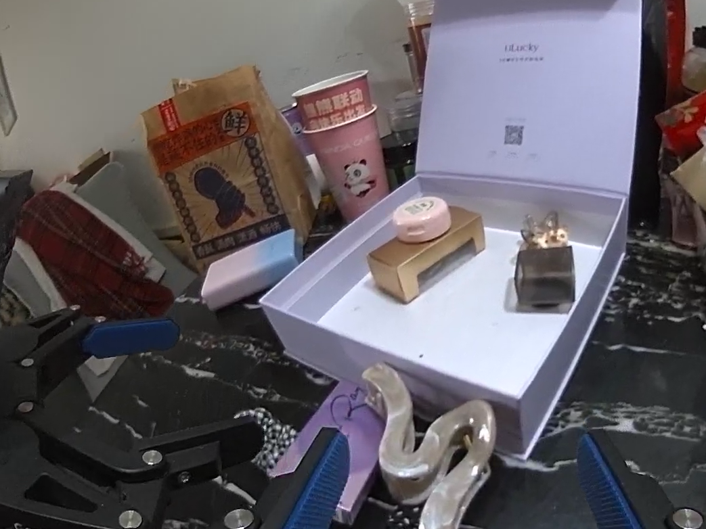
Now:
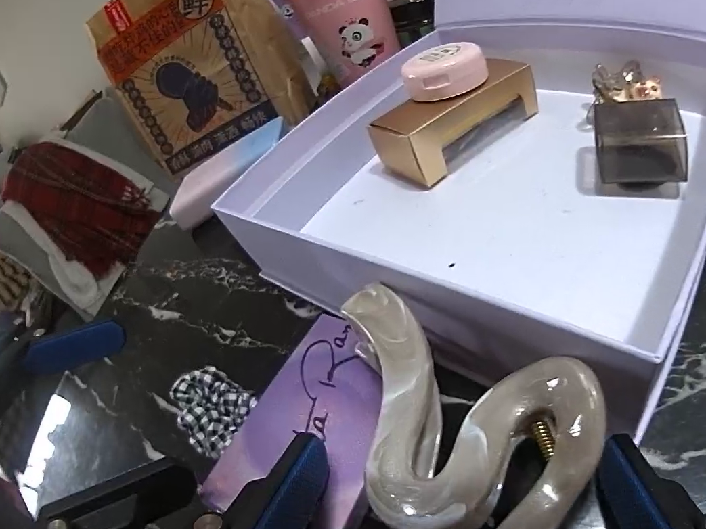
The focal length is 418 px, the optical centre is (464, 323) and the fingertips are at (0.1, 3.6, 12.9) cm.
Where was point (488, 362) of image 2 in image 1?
[441, 409]
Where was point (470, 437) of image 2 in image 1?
[430, 437]
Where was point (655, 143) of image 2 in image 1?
[558, 276]
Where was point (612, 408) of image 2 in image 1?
[503, 427]
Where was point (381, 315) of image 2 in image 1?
[385, 379]
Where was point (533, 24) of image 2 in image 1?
[485, 180]
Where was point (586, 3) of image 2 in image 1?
[524, 167]
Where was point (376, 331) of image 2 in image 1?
[383, 386]
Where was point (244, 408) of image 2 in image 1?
[287, 435]
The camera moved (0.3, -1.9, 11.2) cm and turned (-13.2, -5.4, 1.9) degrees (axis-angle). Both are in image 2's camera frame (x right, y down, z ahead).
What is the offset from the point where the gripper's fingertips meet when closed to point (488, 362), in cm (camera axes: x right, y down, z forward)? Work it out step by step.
Same point in image 1: (441, 409)
Lens distortion: small
With the camera's turn undone = (441, 409) rotated by (13.2, 5.4, -1.9) degrees = (482, 311)
Parallax in y = 311 - 362 = -51 px
Pixels from centre = 311 - 323 = -12 px
Depth = (focal length · move down - pixels from centre · move ahead) / parallax = (418 · (-1.9) - (-12) · 11.2) / (-51) = (-794.2 - (-134.4)) / (-51) = -659.8 / (-51) = 12.9 cm
Right of the camera = (x - centre x) · depth / focal length = (488 - 464) · 12.9 / 418 = 0.7 cm
Down from the camera = (y - centre y) · depth / focal length = (362 - 323) · 12.9 / 418 = 1.2 cm
From the fingertips = (right, down, depth) - fingertips = (0.7, 1.2, 12.9) - (0.1, 3.6, 12.9) = (0.6, -2.4, 0.0) cm
Would the fingertips close on that exact spot? no
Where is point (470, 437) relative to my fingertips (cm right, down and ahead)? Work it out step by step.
Same point in image 1: (430, 437)
Lens distortion: small
With the camera's turn undone = (430, 437) rotated by (13.2, 5.4, -1.9) degrees = (472, 338)
Parallax in y = 338 - 437 = -99 px
Pixels from centre = 338 - 323 = 15 px
Depth = (focal length · move down - pixels from centre · move ahead) / parallax = (418 · (-1.9) - 15 · 11.2) / (-99) = (-794.2 - 168) / (-99) = -962.2 / (-99) = 9.7 cm
Right of the camera = (x - centre x) · depth / focal length = (470 - 464) · 9.7 / 418 = 0.1 cm
Down from the camera = (y - centre y) · depth / focal length = (437 - 323) · 9.7 / 418 = 2.6 cm
From the fingertips = (right, down, depth) - fingertips = (0.1, 2.6, 9.7) - (0.1, 3.6, 12.9) = (0.0, -1.0, -3.2) cm
Would the fingertips close on that exact spot? maybe
